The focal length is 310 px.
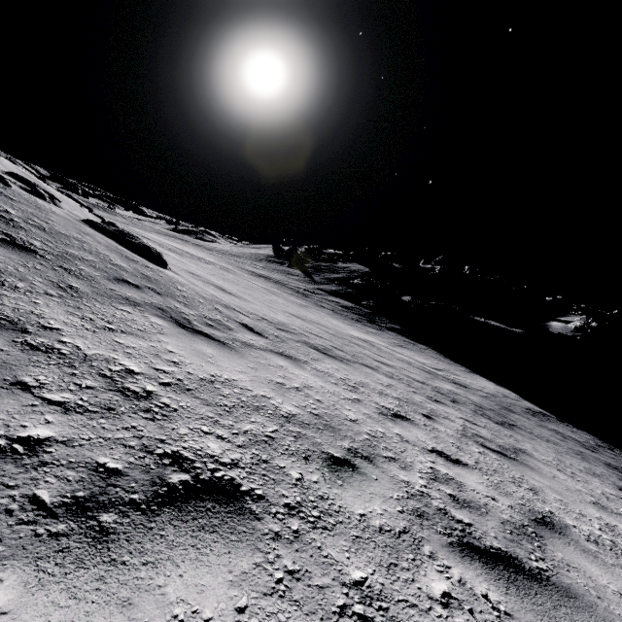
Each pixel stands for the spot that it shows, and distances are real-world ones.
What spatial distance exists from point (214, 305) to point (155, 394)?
418cm

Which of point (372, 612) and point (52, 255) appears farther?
point (52, 255)

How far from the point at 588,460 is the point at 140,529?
1378cm

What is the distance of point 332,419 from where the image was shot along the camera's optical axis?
11.9 feet

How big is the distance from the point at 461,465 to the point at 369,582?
3160 mm

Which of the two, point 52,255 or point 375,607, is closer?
point 375,607

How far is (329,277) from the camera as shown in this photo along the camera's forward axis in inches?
1676

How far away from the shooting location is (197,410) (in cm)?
245

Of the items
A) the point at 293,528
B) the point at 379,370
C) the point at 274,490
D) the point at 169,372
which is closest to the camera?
the point at 293,528

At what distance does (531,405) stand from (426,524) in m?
20.1

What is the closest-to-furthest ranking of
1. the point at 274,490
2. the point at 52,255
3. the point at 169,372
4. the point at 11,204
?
the point at 274,490 → the point at 169,372 → the point at 52,255 → the point at 11,204

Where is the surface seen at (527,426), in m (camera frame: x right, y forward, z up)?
(8.25, 11.87, -4.39)

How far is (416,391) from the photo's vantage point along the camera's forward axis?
345 inches

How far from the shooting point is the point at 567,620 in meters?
2.05

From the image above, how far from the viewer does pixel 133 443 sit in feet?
5.90

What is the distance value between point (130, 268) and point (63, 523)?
16.6ft

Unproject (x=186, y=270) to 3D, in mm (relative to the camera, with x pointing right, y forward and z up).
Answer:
(-4176, 10398, 1349)

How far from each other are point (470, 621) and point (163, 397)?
7.71 ft

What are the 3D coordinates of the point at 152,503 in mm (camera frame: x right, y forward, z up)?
(-759, 1485, -921)

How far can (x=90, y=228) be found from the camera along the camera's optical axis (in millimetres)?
6414

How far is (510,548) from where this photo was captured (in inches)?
104

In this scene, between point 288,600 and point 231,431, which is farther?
point 231,431

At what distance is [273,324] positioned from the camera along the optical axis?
8.64m
